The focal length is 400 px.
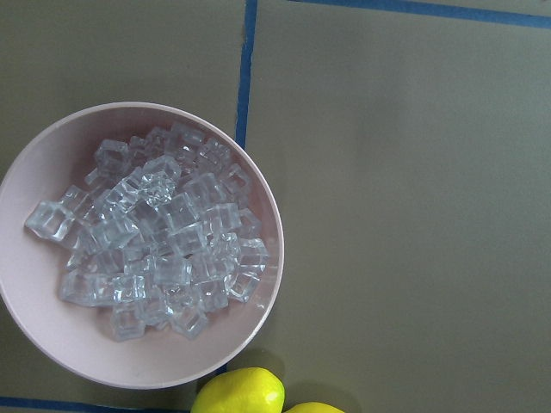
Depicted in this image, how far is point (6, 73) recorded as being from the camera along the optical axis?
351 millimetres

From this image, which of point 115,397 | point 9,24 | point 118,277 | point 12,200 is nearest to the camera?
point 12,200

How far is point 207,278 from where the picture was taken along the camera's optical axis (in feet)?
1.047

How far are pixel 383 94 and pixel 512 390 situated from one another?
317 mm

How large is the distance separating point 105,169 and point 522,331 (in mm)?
412

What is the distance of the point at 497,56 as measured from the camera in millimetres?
358

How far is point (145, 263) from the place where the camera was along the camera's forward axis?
315 mm

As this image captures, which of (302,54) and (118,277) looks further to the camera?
(302,54)

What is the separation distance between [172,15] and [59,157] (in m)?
0.158

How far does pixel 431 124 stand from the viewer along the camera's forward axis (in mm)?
363

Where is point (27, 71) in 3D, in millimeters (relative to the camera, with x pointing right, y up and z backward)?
(-220, 118, -351)

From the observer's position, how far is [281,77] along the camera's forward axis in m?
0.356

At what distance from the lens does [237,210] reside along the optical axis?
12.39 inches

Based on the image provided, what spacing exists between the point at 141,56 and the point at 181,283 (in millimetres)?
202

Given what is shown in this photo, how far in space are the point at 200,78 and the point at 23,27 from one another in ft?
0.524

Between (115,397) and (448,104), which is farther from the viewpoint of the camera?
(115,397)

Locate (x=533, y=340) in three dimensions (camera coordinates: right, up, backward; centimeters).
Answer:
(25.1, -13.2, -38.8)

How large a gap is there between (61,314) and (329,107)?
0.922 feet

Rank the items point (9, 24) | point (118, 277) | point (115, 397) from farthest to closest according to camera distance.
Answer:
point (115, 397), point (9, 24), point (118, 277)

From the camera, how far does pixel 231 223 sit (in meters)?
0.313

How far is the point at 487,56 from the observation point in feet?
1.173

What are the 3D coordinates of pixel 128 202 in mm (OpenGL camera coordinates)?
(-112, 2, -302)

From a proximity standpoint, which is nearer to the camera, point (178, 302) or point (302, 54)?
point (178, 302)
